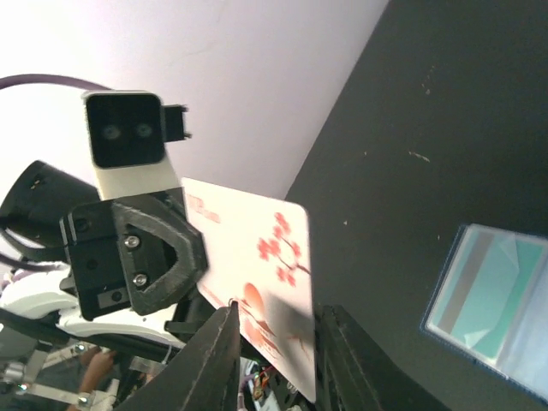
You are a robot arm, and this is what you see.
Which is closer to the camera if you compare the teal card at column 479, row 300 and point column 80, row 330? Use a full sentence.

Looking at the teal card at column 479, row 300 and point column 80, row 330, what sits nearer the lens is the teal card at column 479, row 300.

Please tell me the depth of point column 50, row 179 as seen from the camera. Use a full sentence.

Along the camera's viewing axis, point column 50, row 179 is 240 millimeters out.

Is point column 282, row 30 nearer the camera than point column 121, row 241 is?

No.

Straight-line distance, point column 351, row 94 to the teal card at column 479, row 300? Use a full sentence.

The 3D distance between point column 351, row 94 and the teal card at column 479, row 300 comes to 473 millimeters.

